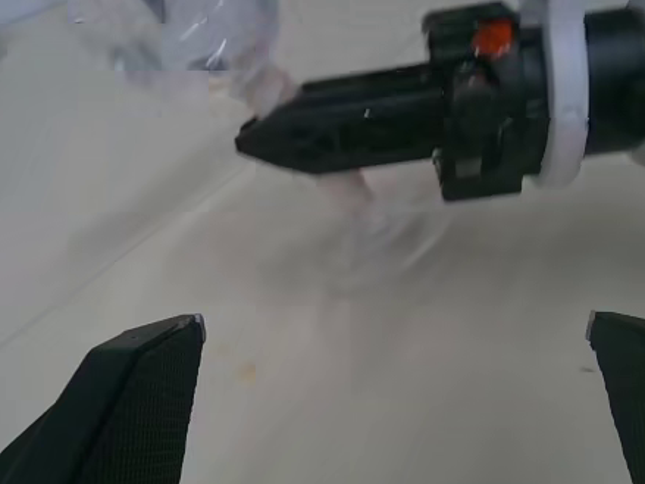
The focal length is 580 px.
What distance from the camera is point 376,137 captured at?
19.8 cm

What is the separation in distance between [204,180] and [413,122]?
19.4 centimetres

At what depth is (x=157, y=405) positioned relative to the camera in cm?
7.9

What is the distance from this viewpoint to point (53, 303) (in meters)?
0.288

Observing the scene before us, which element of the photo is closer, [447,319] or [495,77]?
[495,77]

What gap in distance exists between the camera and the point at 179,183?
358 millimetres

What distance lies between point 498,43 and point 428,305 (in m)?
0.121

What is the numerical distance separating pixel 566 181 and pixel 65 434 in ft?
0.594

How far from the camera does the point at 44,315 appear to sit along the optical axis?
11.10 inches

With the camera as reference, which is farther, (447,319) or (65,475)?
(447,319)

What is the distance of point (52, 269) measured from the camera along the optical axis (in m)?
0.308

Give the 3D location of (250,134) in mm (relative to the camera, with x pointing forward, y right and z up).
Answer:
(207, -25, 38)

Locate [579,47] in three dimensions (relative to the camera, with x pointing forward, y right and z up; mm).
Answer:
(175, 78, 59)

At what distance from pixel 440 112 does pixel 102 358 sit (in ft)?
0.470

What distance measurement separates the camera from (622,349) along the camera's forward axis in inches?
3.56

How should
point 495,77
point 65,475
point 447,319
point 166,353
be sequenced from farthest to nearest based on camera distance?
point 447,319 > point 495,77 > point 166,353 > point 65,475

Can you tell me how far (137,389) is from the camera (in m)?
0.073

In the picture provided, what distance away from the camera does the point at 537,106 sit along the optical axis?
0.182 metres

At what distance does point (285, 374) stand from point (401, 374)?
49mm

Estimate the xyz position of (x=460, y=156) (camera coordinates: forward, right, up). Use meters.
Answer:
(0.195, 0.047, 0.029)

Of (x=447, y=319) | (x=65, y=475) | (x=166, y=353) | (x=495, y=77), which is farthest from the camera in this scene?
(x=447, y=319)

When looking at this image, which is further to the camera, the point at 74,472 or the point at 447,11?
the point at 447,11
